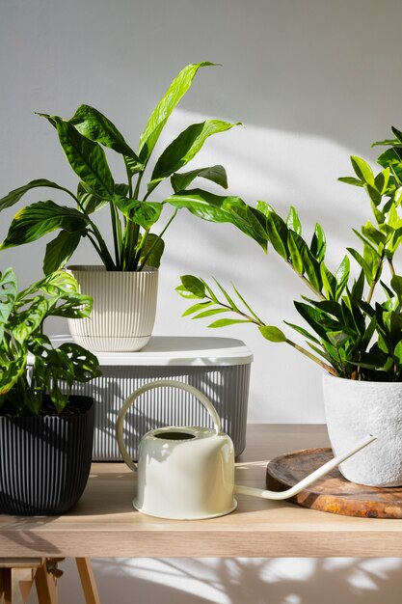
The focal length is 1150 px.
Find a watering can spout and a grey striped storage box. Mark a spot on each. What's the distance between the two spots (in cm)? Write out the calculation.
Watering can spout: pixel (307, 479), depth ≈ 155.4 cm
Grey striped storage box: pixel (170, 403), depth ≈ 174.1 cm
Gap in the image plane ≈ 20.8 cm
Depth gap = 174.1 - 155.4 = 18.7 cm
Straight-line distance = √(gap in the image plane² + depth gap²) = √(20.8² + 18.7²) = 28.0 cm
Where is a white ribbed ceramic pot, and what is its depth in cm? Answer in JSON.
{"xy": [116, 309], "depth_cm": 174.0}
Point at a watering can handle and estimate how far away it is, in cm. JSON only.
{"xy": [151, 387], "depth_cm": 160.6}
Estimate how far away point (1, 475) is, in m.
1.507
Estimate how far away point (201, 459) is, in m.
1.527
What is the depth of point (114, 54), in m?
2.162
